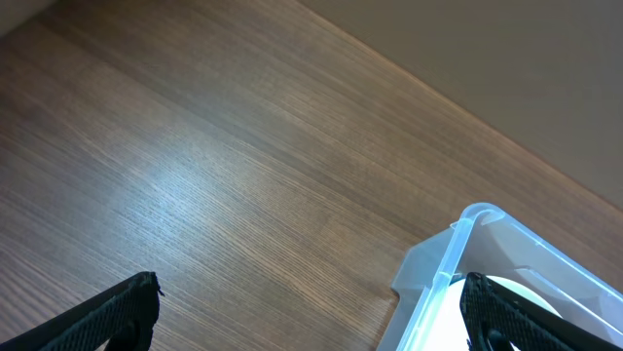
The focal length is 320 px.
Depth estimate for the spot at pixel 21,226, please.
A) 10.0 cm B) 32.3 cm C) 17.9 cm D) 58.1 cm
B
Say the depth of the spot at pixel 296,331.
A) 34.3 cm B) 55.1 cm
A
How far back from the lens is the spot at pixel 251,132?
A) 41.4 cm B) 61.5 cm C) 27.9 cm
A
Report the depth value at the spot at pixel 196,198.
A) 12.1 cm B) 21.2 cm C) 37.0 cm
C
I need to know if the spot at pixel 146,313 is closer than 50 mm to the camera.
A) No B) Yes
A
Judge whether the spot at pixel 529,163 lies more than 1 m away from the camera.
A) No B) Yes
A
